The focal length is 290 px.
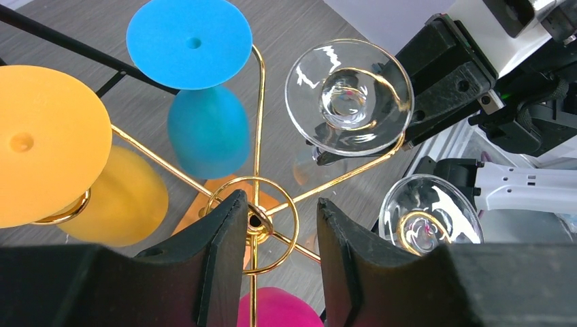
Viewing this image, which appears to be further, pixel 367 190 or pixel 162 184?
pixel 367 190

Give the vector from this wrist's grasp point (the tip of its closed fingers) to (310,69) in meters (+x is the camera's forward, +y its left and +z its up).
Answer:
(0.008, -0.015, 0.069)

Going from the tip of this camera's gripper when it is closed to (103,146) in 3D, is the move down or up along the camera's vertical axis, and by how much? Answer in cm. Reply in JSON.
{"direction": "up", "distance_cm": 2.7}

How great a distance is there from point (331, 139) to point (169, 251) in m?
0.10

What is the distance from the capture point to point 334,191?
547 mm

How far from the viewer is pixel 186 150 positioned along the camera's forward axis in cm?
26.9

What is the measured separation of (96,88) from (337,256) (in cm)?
53.6

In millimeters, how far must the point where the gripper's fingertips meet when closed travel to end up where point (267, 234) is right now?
32

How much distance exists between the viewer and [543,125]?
0.893 ft

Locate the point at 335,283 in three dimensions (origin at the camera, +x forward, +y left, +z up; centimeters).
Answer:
(8.5, -1.4, -3.5)

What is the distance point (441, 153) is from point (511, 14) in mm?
515

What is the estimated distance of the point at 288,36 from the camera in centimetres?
62.1

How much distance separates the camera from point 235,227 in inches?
4.07

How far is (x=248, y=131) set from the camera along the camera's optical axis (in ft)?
0.97

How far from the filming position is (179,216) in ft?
1.51

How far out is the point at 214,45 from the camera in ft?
0.61

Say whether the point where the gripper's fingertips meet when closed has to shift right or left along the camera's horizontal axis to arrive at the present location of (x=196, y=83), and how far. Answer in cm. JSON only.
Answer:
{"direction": "left", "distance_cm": 5.0}

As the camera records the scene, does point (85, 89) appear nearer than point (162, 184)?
Yes

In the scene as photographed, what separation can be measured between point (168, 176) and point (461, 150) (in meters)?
0.62

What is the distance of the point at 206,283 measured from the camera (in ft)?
0.22

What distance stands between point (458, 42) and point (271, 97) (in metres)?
0.41

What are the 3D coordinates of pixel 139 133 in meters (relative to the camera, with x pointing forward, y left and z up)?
(0.477, 0.244, 0.051)

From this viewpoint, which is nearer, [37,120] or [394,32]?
[37,120]

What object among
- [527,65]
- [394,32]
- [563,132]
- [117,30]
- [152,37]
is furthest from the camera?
[394,32]

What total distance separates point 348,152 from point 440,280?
11.4 cm

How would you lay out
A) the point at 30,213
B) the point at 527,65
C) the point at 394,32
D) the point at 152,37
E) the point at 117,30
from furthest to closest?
the point at 394,32, the point at 117,30, the point at 527,65, the point at 152,37, the point at 30,213

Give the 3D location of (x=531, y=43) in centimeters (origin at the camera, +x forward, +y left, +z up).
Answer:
(17.8, -14.9, 7.3)
